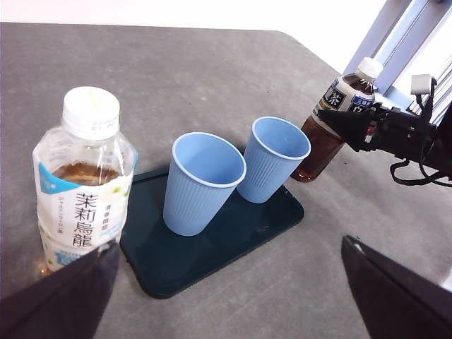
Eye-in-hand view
Input: Is the gripper going to be short of the small white fitting even after moving 600 millimetres in the direction it points?
[A] No [B] Yes
Output: [A] No
Input: left/right + up/down from the tool axis to the small white fitting
[A] right by 242 millimetres and down by 29 millimetres [B] left by 242 millimetres and down by 29 millimetres [C] right by 242 millimetres and up by 29 millimetres [D] left by 242 millimetres and up by 29 millimetres
Output: [C] right by 242 millimetres and up by 29 millimetres
